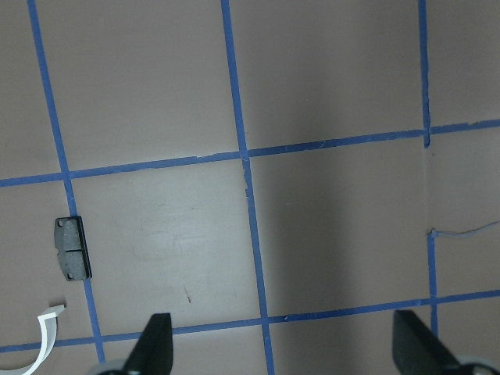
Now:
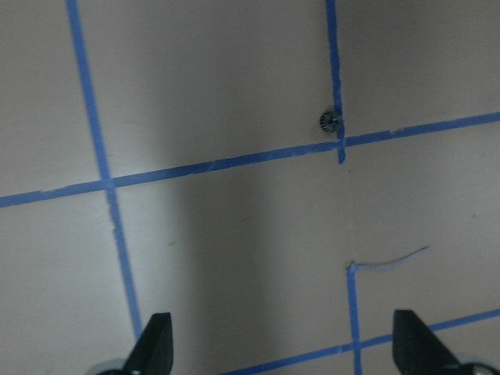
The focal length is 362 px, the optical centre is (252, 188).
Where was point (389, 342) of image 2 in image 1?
[463, 301]
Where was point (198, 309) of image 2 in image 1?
[304, 257]
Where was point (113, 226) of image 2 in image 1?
[246, 187]
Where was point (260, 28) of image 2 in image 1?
[367, 40]
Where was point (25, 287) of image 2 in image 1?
[180, 228]
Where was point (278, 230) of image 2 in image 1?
[371, 198]
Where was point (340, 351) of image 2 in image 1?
[419, 304]
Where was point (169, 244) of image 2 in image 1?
[286, 203]
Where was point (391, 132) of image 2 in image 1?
[469, 124]
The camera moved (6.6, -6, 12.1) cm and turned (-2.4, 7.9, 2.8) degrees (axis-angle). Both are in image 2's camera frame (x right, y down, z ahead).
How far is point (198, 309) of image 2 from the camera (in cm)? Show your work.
In image 1: (304, 257)
Lens distortion: small
Without the rotation = (304, 257) rotated by (2.4, -7.9, -2.8) degrees = (256, 239)
Parallax in y = 239 − 309 = -70 px
Pixels from centre = 239 − 188 = 51 px
Depth = (focal length × move down − pixels from centre × move ahead) ÷ parallax = (362 × (-6) − 51 × 12.1) ÷ (-70) = (-2172 − 617.1) ÷ (-70) = -2789.1 ÷ (-70) = 39.8 cm
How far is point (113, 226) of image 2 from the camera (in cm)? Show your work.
In image 1: (246, 187)
Lens distortion: small
Without the rotation = (246, 187) rotated by (2.4, -7.9, -2.8) degrees = (195, 173)
Parallax in x = 195 − 113 = 82 px
Pixels from centre = 195 − 252 = -57 px
Depth = (focal length × move right − pixels from centre × move ahead) ÷ parallax = (362 × 6.6 − (-57) × 12.1) ÷ 82 = (2389.2 − (-689.7)) ÷ 82 = 3078.9 ÷ 82 = 37.5 cm
